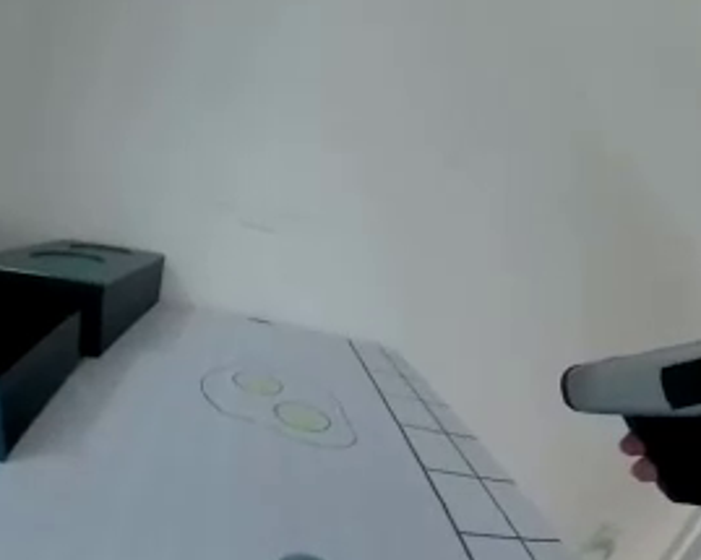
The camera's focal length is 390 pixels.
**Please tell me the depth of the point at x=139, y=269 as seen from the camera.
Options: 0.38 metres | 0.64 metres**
0.38 metres

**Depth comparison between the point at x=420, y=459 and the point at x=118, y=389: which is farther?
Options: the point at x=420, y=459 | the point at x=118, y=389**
the point at x=420, y=459

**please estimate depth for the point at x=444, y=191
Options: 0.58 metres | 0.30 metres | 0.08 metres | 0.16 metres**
0.58 metres

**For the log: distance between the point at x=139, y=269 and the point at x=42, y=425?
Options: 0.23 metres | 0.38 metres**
0.23 metres

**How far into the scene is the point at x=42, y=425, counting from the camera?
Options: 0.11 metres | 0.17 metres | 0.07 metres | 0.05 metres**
0.17 metres

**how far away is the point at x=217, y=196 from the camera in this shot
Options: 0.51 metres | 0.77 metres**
0.51 metres

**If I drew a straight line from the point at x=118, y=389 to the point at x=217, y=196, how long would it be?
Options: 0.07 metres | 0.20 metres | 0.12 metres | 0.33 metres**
0.33 metres

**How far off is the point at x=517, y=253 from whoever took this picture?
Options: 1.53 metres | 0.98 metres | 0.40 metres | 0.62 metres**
0.62 metres

